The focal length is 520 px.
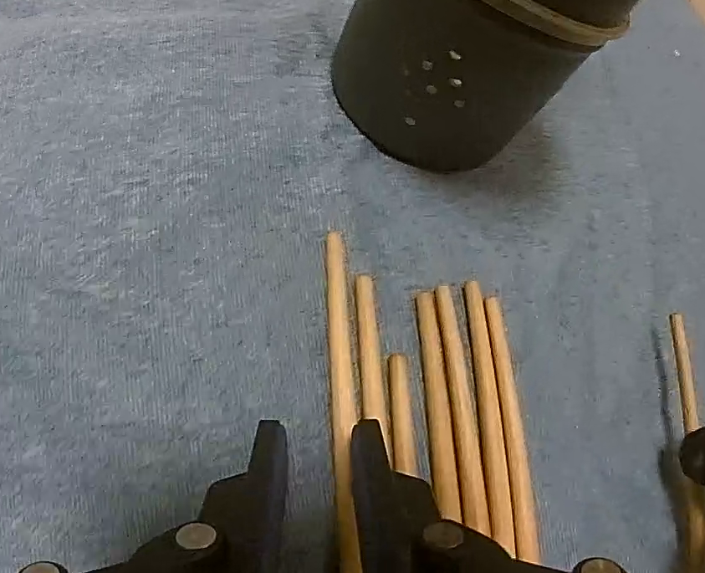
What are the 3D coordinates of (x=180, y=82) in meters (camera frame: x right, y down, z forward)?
(-0.060, -0.072, 0.164)

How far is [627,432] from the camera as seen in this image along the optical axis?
165 mm

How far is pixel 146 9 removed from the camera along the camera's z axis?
173 mm

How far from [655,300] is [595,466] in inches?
3.16

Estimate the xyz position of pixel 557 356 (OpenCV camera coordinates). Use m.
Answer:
(0.071, 0.024, 0.167)

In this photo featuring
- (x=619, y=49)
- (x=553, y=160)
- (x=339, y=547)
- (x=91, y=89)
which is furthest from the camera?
(x=619, y=49)

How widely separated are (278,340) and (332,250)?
0.106ft

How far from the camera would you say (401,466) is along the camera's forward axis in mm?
134

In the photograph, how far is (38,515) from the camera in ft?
0.342

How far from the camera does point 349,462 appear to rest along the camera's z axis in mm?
128

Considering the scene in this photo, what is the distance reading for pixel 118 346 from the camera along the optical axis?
12.7cm

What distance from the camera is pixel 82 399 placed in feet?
0.391

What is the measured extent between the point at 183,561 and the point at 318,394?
0.076m

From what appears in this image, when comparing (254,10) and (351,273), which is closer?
(351,273)

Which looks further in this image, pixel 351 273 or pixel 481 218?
pixel 481 218

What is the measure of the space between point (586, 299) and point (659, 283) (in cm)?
5.0

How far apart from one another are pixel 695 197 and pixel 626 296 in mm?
102

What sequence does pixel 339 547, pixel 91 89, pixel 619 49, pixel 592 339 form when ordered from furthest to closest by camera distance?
pixel 619 49 → pixel 592 339 → pixel 91 89 → pixel 339 547

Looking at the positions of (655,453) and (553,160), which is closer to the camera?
(655,453)

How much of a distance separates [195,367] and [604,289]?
152 millimetres

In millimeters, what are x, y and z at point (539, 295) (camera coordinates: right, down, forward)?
(66, 3, 174)

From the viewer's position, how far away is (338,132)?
174 mm

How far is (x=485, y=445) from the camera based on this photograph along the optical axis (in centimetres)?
14.2
